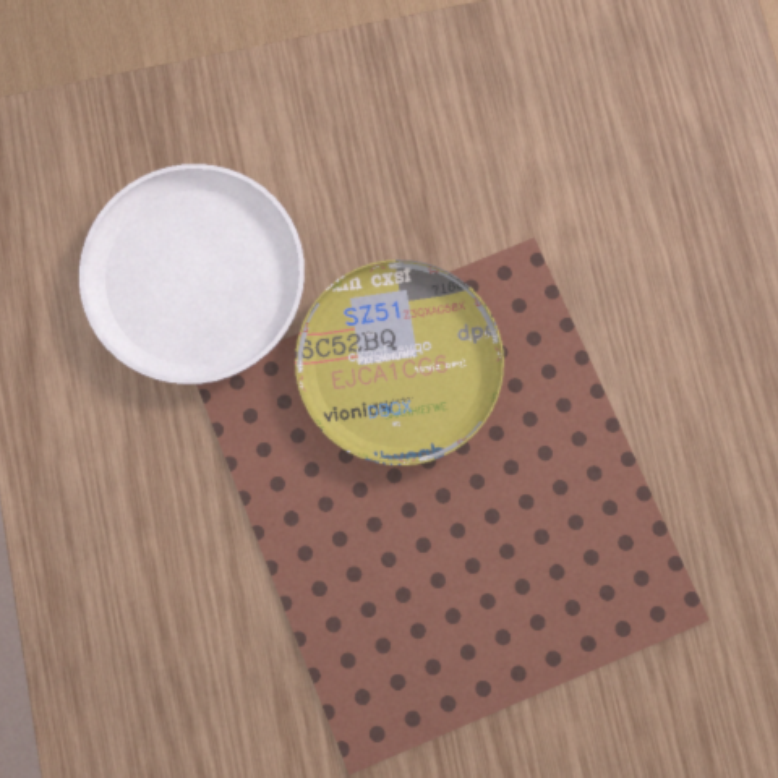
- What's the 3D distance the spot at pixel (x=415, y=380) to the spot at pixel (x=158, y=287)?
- around 18.4 centimetres
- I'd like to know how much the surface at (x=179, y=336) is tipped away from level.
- around 0 deg
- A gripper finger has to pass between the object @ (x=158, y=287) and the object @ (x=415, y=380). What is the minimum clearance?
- around 0.7 centimetres
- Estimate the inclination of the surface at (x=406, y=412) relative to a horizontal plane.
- around 0 deg
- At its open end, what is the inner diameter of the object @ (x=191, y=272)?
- around 14.3 centimetres
